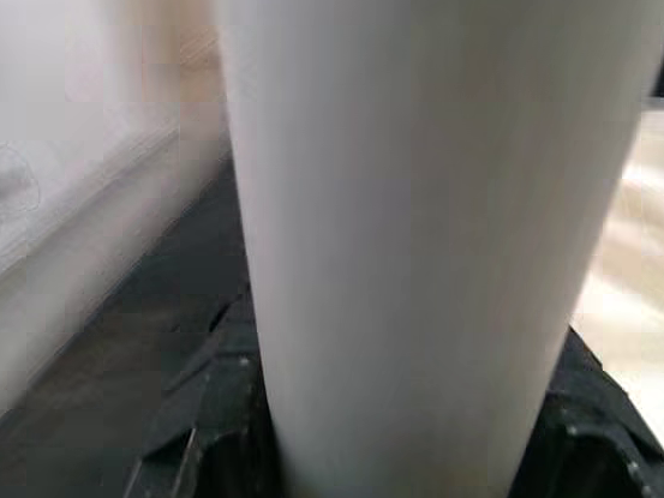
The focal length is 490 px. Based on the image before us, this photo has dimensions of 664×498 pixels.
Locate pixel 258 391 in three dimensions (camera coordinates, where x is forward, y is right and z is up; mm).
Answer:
(61, -9, -18)

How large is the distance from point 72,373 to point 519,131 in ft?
0.87

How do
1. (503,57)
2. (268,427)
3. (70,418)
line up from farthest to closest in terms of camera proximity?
(70,418), (268,427), (503,57)

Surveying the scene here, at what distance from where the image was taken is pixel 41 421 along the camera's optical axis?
23.2cm

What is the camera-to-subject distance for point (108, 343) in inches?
10.46

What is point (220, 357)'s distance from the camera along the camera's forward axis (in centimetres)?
6.6

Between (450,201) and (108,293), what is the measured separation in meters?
0.29

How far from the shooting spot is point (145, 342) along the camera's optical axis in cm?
26.6

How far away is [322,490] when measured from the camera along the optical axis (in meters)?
0.06

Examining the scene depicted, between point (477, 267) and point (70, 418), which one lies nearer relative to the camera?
point (477, 267)

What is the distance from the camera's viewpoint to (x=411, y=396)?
0.05 meters

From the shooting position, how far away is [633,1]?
41mm

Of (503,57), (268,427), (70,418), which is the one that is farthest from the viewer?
(70,418)

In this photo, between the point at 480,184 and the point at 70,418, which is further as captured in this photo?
the point at 70,418

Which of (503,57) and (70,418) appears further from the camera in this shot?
(70,418)

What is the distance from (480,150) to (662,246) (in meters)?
0.28

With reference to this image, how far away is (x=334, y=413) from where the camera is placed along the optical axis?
0.06 m

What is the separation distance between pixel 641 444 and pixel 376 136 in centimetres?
4.8

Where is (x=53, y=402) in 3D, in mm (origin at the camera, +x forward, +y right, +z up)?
(239, -134, -74)

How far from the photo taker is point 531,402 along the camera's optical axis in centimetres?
5.7

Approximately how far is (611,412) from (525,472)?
0.01 m

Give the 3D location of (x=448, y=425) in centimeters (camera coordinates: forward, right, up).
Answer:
(5.3, 1.3, -1.9)

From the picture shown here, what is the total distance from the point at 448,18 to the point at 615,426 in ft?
0.17
